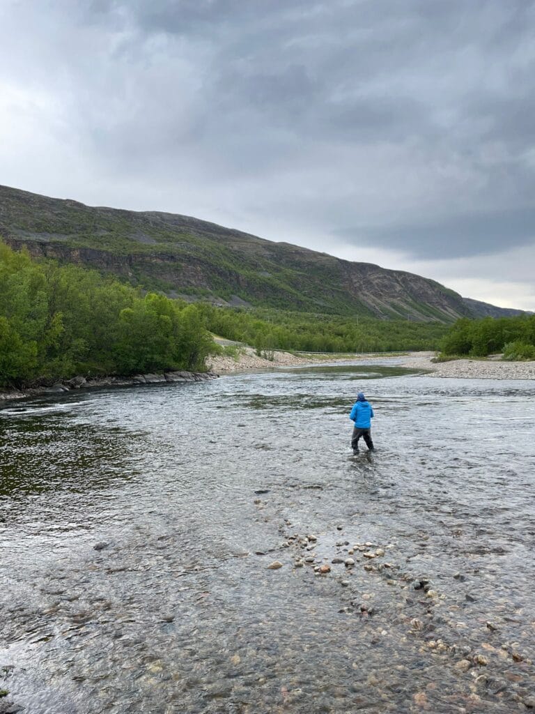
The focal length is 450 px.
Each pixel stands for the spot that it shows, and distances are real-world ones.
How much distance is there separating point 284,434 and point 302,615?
17.2 m

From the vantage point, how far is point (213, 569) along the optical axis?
9.92 meters

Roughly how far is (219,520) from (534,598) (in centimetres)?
772

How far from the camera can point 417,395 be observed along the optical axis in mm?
45344

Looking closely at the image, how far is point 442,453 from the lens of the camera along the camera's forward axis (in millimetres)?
20062

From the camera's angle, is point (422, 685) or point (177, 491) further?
point (177, 491)

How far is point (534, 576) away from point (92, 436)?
2279cm

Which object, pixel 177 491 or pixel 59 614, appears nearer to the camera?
pixel 59 614

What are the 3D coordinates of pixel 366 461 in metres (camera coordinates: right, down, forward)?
(4.15, 4.42, 18.91)

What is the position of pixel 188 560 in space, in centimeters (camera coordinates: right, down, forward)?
(-182, 468, 1030)

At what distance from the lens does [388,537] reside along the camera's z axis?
11.2 metres

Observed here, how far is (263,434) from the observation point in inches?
1011

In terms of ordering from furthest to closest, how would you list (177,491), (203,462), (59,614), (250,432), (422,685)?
(250,432)
(203,462)
(177,491)
(59,614)
(422,685)

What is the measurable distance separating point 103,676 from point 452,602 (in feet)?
19.8

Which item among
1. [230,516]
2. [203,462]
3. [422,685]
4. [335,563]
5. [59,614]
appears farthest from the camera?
[203,462]

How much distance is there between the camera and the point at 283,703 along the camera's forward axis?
19.7ft

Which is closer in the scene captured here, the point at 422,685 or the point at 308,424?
the point at 422,685

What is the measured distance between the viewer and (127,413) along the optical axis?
35.3 m

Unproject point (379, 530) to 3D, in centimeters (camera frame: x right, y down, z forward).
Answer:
(292, 453, 1173)

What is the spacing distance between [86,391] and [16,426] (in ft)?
80.2

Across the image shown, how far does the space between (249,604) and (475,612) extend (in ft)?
13.3

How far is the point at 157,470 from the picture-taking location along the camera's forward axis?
18.4 metres

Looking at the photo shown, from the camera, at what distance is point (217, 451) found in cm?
2142
